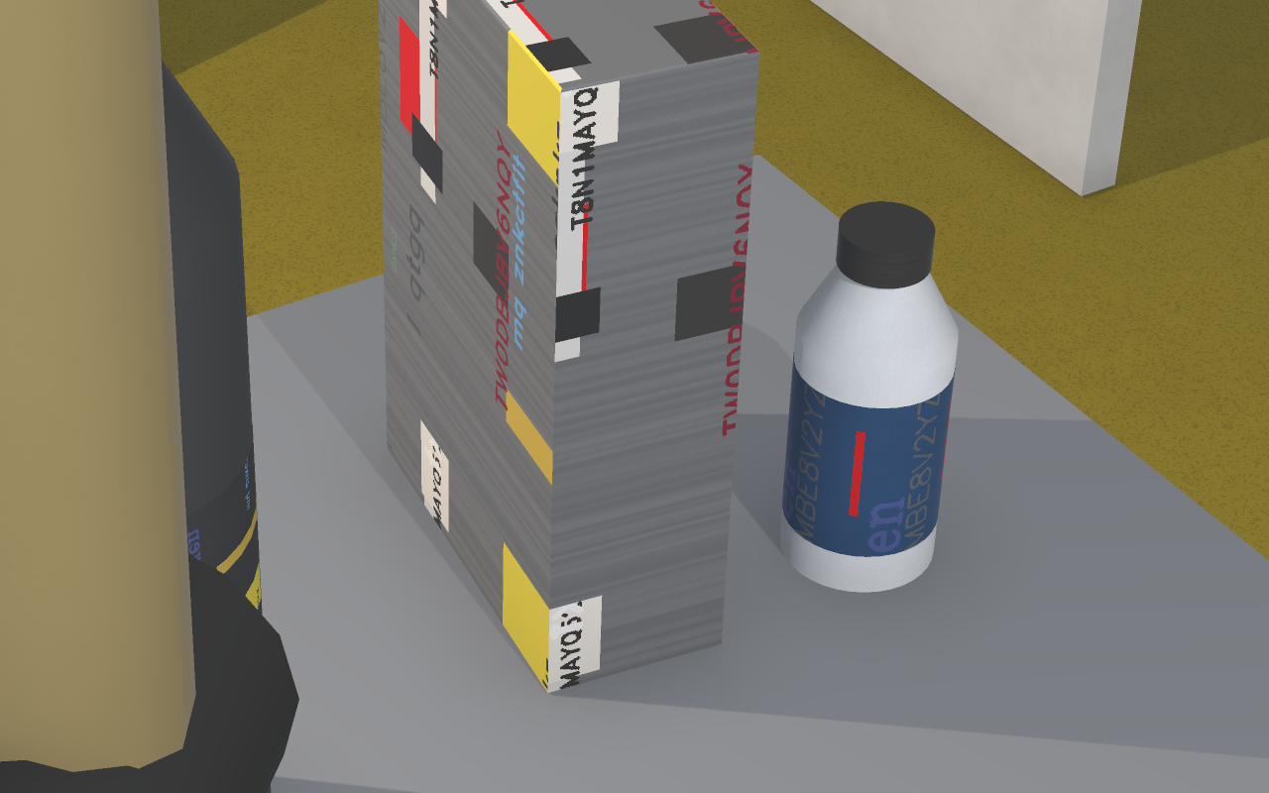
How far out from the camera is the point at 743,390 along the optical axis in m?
1.089

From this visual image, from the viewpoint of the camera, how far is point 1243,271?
2286 mm

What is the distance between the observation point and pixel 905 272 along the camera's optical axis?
94.0cm

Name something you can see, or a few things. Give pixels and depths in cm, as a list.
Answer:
- bottle (869, 407): 95.6 cm

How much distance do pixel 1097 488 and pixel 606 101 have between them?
0.295 meters

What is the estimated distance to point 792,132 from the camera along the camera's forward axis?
7.965ft

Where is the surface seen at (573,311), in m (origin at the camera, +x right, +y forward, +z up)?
(-0.017, 0.871, 0.024)

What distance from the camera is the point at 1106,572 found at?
1.012 metres

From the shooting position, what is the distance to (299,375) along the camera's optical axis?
108.8cm

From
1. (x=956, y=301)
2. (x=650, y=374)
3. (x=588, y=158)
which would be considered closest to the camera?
(x=588, y=158)

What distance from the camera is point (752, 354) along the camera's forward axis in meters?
1.108

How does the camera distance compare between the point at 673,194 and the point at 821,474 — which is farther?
the point at 821,474

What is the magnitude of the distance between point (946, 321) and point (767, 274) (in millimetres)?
198

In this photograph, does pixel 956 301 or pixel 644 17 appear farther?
pixel 956 301

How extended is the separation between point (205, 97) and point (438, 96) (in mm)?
1556

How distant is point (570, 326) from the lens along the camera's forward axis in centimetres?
87.4

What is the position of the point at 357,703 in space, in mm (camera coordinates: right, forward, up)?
(-86, 948, -95)

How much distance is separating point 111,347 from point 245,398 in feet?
0.685
